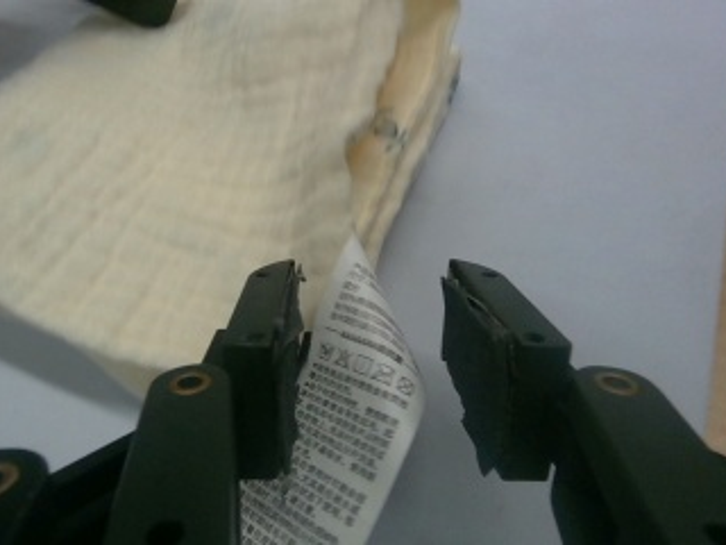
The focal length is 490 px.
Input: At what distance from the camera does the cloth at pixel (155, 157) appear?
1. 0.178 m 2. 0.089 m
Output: 1
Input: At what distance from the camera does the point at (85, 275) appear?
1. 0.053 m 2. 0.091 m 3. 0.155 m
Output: 3
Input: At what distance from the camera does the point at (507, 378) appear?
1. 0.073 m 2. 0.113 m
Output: 1
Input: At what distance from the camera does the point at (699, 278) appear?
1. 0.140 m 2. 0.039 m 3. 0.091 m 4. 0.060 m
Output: 1
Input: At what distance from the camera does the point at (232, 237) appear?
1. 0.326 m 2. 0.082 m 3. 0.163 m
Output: 3
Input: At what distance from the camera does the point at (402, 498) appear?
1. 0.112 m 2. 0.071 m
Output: 1
